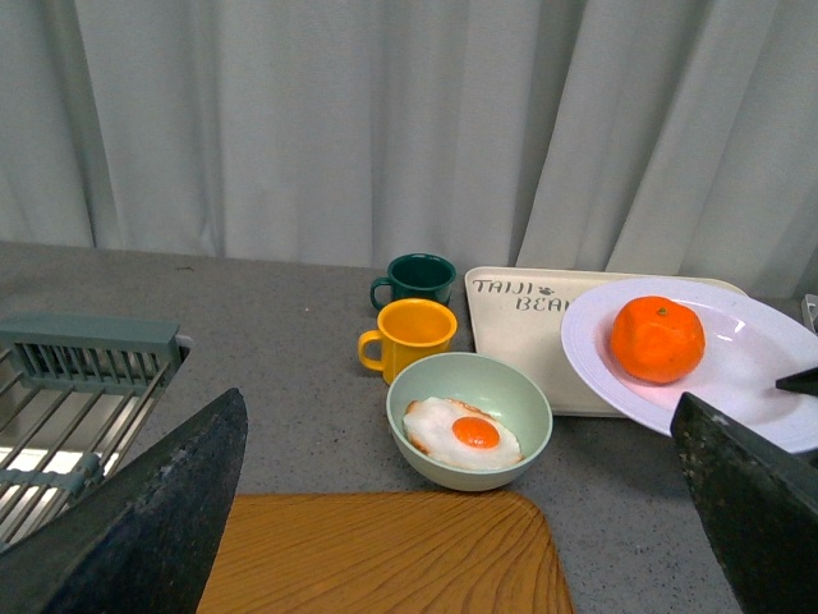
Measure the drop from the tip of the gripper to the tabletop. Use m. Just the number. 0.275
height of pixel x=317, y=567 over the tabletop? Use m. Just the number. 0.016
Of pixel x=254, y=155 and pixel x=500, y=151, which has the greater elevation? pixel x=500, y=151
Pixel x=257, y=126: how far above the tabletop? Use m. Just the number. 0.187
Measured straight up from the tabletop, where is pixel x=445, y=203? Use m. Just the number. 0.104
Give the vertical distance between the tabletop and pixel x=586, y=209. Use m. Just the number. 0.113
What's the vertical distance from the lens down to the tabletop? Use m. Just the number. 0.346
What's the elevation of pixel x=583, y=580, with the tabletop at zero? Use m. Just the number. 0.000
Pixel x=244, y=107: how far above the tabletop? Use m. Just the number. 0.209
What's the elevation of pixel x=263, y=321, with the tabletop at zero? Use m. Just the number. 0.000
